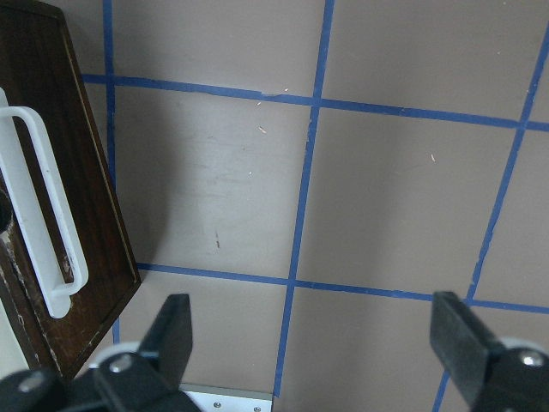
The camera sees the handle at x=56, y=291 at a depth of 35 cm.
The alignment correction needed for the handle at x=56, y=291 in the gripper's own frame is 21 cm to the left and 8 cm down.
